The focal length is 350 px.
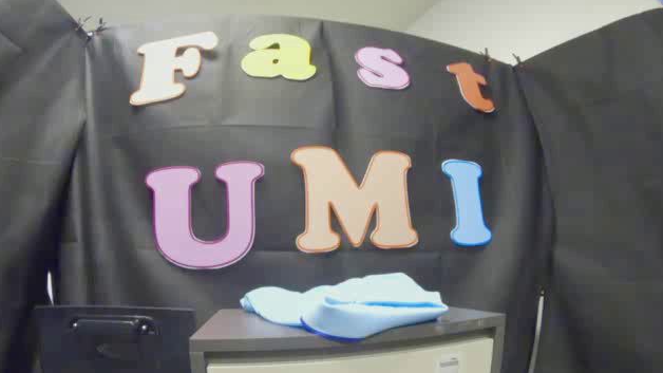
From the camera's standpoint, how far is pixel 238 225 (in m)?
0.779

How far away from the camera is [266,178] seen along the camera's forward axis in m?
0.834

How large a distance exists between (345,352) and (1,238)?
0.706m

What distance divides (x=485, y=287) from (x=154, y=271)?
0.919 m

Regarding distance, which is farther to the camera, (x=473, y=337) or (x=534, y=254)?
(x=534, y=254)

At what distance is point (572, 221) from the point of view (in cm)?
99.7

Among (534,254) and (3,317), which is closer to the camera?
(3,317)

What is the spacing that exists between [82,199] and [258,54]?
66.1cm

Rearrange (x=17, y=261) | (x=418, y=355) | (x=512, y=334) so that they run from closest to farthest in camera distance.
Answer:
(x=418, y=355) → (x=17, y=261) → (x=512, y=334)

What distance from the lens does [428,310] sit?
1.085ft

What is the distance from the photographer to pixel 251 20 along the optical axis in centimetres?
98.9

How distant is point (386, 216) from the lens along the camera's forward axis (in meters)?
0.890

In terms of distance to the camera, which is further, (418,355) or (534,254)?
(534,254)

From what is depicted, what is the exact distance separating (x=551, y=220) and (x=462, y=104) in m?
0.552

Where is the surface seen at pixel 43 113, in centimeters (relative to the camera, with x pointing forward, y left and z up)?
(62.5, 67.8, 27.3)

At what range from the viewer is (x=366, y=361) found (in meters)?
0.301

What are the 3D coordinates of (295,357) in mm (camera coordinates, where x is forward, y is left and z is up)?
(291, 33, -186)

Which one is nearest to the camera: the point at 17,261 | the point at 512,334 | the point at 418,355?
the point at 418,355

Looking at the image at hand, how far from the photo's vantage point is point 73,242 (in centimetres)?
64.9

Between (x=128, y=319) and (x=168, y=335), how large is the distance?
0.262 ft

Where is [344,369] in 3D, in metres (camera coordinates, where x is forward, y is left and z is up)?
(0.294, -0.017, -0.202)

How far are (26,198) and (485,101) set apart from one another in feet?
4.586

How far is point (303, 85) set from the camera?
3.118 ft
